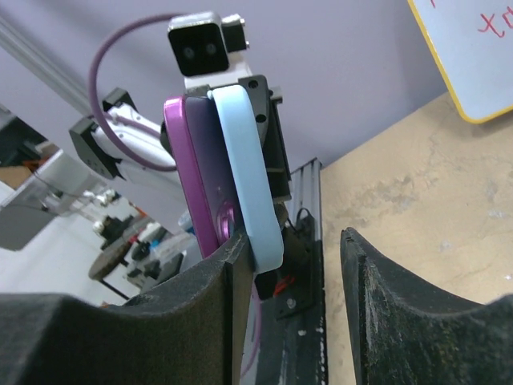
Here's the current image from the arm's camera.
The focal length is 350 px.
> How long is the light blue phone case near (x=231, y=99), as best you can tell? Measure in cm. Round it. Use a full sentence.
A ruler laid along the light blue phone case near (x=231, y=99) would read about 7 cm.
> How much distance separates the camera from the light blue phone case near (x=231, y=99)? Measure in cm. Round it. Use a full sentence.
The z-distance from the camera to the light blue phone case near (x=231, y=99) is 12 cm.
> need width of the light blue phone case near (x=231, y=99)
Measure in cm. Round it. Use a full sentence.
From the image, the width of the light blue phone case near (x=231, y=99) is estimated at 1 cm.
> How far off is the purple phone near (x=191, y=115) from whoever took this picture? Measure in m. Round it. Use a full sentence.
In this image, the depth of the purple phone near (x=191, y=115) is roughly 0.13 m.
